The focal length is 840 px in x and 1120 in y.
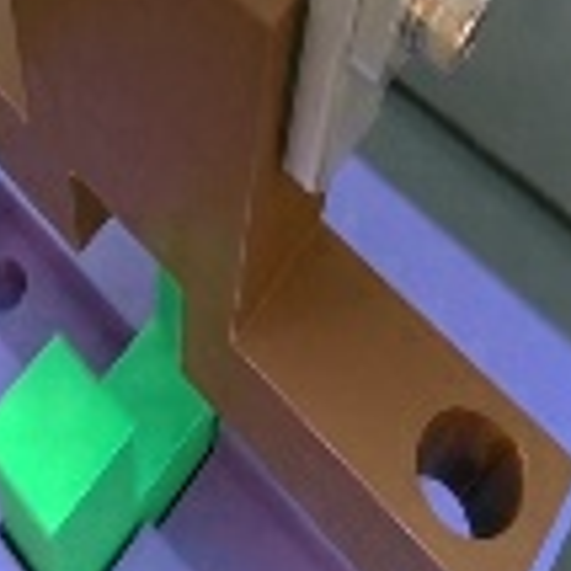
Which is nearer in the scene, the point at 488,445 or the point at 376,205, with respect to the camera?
the point at 488,445

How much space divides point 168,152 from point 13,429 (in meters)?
0.098

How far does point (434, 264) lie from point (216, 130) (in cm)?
19.7

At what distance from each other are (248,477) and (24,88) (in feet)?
0.493

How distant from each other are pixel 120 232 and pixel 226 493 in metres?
0.078

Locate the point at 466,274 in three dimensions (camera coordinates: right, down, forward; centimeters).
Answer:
(6.3, -0.4, 31.4)

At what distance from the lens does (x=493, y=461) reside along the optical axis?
0.576 ft

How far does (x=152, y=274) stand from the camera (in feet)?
0.968

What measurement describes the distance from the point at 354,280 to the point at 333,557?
0.400 feet

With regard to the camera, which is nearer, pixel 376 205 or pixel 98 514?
pixel 98 514

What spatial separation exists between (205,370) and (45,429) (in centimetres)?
5.5

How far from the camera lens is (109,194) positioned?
168mm

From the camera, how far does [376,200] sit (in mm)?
320

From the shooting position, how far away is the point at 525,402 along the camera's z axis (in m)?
0.298

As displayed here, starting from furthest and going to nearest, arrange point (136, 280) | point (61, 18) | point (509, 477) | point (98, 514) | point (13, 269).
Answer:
point (13, 269) > point (136, 280) > point (98, 514) > point (509, 477) > point (61, 18)

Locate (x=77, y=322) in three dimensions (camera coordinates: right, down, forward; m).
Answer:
(-0.078, 0.011, 0.307)

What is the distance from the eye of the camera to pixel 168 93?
0.427 ft

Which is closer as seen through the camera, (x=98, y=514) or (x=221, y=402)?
(x=221, y=402)

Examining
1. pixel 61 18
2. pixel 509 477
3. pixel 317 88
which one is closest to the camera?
pixel 317 88

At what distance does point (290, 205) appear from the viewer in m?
0.152

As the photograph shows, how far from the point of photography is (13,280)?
0.318 meters

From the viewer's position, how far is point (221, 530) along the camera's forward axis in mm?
287

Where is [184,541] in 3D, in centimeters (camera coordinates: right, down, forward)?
(-3.4, 6.4, 28.3)
